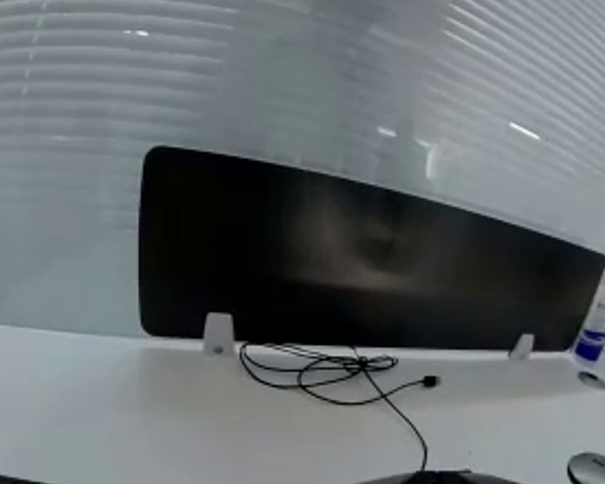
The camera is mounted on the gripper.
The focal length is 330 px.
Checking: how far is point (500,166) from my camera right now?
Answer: 48.5 centimetres
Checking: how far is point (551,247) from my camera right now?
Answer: 46.9 centimetres
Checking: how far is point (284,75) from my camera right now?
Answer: 44.7 centimetres
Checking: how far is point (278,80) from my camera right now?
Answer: 44.7 centimetres
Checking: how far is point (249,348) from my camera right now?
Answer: 47.8 centimetres
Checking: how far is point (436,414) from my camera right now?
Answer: 35.1 centimetres
